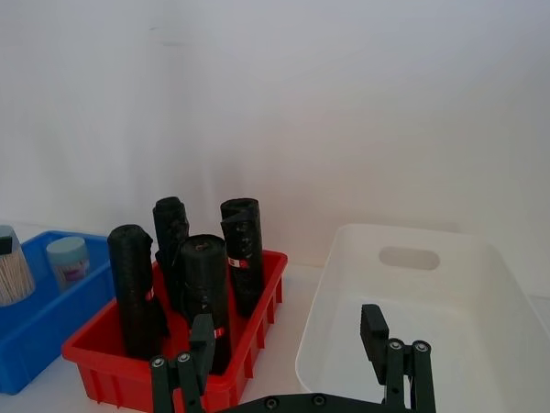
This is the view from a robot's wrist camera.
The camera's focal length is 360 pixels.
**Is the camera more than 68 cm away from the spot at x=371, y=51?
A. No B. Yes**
A. No

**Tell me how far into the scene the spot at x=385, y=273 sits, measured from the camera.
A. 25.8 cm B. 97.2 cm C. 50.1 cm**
C. 50.1 cm

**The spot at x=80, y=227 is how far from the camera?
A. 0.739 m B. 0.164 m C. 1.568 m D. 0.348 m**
A. 0.739 m

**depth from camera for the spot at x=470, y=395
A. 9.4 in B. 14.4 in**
B. 14.4 in

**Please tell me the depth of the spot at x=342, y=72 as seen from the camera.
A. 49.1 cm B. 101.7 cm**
A. 49.1 cm

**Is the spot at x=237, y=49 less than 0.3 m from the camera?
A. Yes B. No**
B. No

